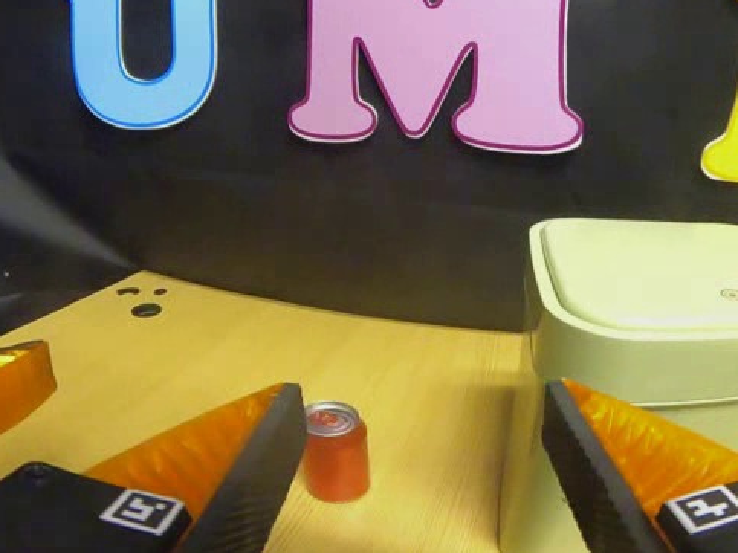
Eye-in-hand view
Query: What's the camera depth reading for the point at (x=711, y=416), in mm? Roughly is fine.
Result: 218mm
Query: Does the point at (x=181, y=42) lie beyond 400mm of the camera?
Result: yes
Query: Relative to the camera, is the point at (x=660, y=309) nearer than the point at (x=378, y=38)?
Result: yes
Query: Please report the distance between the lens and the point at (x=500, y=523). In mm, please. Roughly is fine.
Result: 388mm
